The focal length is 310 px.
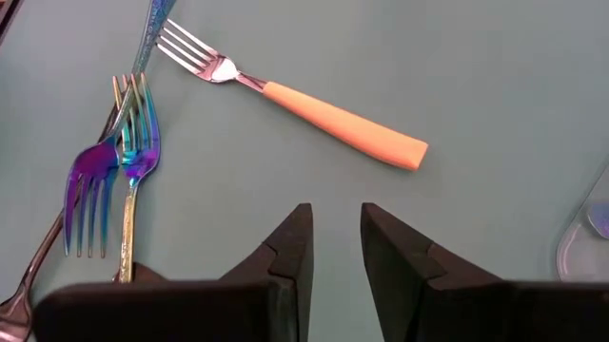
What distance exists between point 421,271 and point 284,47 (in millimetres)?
204

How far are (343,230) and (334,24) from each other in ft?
0.51

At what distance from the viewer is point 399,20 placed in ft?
0.76

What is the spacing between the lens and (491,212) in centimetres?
18.0

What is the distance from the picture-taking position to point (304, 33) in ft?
0.76

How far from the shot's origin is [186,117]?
211 mm

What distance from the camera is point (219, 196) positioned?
0.19 metres

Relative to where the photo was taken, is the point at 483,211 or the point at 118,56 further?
the point at 118,56

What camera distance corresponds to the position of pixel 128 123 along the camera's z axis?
201mm

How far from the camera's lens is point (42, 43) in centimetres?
23.8

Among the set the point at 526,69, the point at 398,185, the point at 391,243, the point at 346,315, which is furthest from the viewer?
the point at 526,69

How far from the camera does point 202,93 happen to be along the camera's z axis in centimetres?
21.7

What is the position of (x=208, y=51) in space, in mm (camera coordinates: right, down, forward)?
(-70, -88, 225)

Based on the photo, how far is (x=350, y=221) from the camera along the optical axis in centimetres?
18.2

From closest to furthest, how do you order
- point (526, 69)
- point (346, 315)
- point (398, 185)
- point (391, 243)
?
point (391, 243) < point (346, 315) < point (398, 185) < point (526, 69)

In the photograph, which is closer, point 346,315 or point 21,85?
point 346,315

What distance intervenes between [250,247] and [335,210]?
54 mm

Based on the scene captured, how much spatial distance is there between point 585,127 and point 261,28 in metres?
0.23

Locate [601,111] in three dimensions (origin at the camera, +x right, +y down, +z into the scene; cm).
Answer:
(19.5, -3.9, 20.0)

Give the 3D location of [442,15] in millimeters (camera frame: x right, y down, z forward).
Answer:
(105, -119, 233)

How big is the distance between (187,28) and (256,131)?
4.23 inches

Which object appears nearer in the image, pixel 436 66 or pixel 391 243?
pixel 391 243

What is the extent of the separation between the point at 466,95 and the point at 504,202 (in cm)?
7.6
